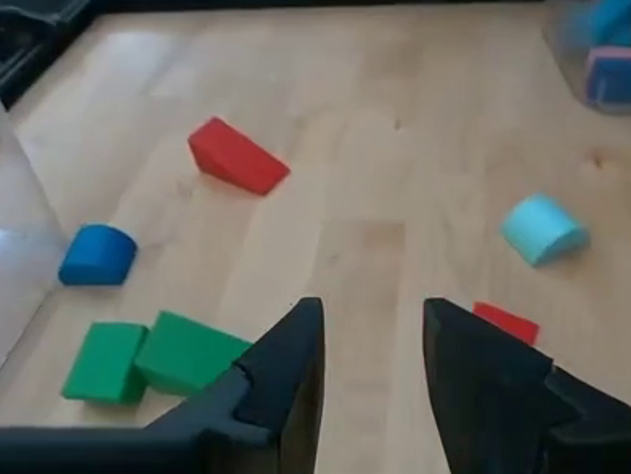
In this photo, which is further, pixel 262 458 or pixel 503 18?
pixel 503 18

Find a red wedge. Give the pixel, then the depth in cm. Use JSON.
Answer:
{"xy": [235, 156], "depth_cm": 34.3}

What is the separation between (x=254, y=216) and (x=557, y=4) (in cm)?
32.6

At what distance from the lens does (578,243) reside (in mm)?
275

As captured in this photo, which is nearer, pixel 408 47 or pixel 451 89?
pixel 451 89

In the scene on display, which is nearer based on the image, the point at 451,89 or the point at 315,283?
the point at 315,283

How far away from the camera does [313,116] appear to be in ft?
1.272

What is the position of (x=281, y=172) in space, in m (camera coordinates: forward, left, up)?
(0.345, 0.022, 0.042)

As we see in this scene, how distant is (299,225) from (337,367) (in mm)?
98

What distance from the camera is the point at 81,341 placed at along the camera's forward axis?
275mm

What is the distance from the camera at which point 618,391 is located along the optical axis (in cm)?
22.3

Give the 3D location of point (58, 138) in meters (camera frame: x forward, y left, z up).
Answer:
(0.409, 0.201, 0.077)

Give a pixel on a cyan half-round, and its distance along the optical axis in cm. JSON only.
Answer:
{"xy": [543, 230], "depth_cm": 26.8}

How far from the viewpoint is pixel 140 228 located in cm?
32.8

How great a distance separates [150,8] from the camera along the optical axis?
0.544 m

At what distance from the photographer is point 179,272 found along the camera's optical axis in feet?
0.985

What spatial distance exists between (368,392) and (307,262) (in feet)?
0.279

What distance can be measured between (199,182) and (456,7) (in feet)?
0.980

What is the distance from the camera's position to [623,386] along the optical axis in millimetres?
224
